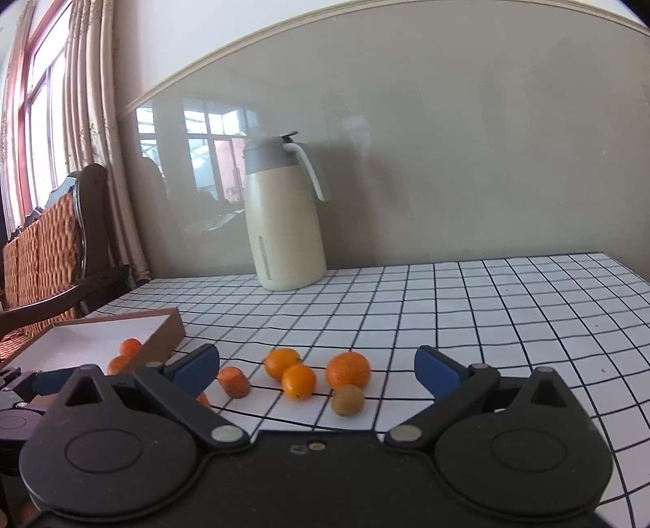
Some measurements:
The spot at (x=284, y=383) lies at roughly 25.8 cm from the camera.
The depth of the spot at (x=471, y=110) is 44.5 cm.
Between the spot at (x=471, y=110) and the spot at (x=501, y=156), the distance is 10.1 cm.
